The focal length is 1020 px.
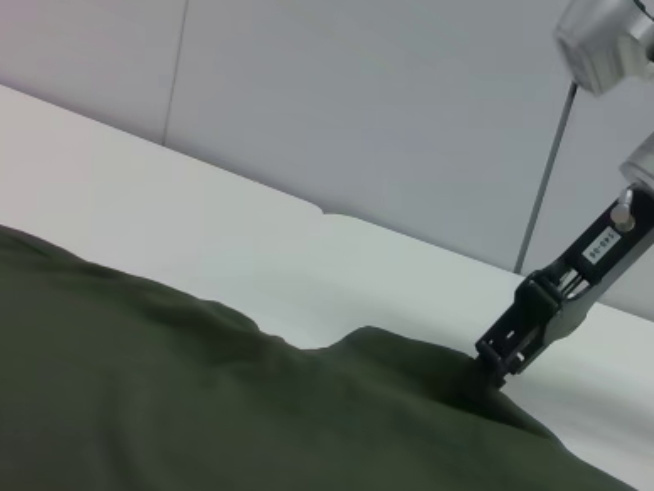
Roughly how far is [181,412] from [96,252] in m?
0.223

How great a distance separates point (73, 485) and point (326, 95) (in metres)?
0.548

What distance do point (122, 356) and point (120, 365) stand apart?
0.010 meters

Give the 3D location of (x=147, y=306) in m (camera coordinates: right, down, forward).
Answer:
(-0.111, 0.038, 0.640)

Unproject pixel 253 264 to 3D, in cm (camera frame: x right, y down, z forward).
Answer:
(-5.5, 1.4, 76.4)

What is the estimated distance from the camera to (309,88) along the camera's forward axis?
0.934m

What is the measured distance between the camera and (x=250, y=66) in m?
0.954

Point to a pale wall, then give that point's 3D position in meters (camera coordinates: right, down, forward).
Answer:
[378, 46], at (0.045, -0.172, 0.894)

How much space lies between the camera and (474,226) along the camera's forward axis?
0.896 m

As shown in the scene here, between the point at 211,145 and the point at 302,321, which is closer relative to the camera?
the point at 302,321

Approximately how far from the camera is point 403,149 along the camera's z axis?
907mm

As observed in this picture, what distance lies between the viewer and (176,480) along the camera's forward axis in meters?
0.467

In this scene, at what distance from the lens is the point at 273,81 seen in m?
0.947

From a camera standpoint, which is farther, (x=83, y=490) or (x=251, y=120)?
(x=251, y=120)

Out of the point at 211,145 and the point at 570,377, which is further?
the point at 211,145

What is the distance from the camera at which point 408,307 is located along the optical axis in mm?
748

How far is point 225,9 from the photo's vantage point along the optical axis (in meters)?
0.950

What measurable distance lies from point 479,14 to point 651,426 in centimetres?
37.5
